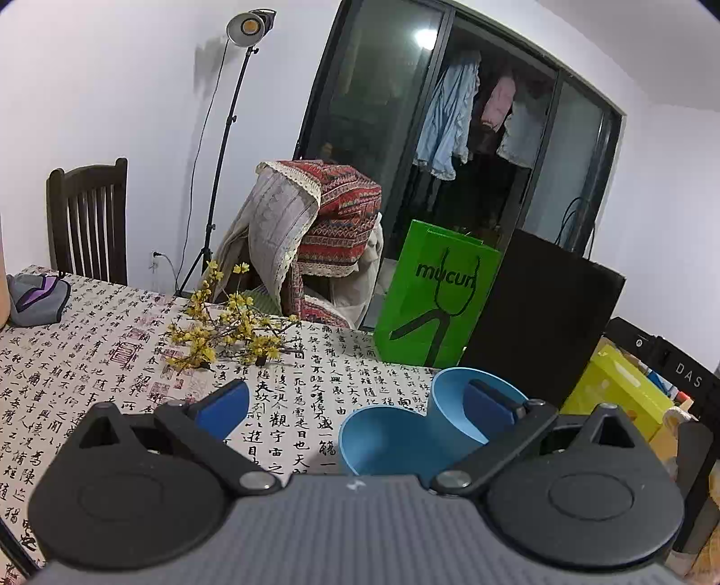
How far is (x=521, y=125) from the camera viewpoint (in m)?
2.441

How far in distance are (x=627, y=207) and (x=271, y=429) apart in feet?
10.281

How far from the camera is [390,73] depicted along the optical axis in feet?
5.541

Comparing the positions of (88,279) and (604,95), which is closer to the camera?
(88,279)

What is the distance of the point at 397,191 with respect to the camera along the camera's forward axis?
201.2cm

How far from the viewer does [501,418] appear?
9.7 cm

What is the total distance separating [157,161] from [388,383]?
1.371m

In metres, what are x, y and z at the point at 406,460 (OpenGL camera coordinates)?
(0.067, -0.214, -0.412)

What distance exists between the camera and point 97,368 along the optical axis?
0.393 metres

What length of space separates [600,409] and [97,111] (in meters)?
1.183

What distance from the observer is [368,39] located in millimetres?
1572

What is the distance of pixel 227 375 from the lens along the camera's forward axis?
1.614 ft

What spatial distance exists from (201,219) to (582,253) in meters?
2.791

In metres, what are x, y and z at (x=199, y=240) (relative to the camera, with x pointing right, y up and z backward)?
(-0.848, 0.318, -1.660)

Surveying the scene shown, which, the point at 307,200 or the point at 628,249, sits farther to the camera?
the point at 628,249

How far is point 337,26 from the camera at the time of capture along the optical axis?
147.7 centimetres

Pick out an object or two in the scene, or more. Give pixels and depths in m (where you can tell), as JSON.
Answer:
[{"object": "grey pouch", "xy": [31, 296]}, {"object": "yellow box", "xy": [616, 387], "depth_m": 0.472}, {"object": "green paper bag", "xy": [432, 305], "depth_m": 0.620}, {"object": "script-printed tablecloth", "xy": [90, 359], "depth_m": 0.400}, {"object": "black bag", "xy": [539, 324], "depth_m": 0.586}]

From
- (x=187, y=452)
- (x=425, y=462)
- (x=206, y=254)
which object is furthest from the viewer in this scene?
(x=206, y=254)
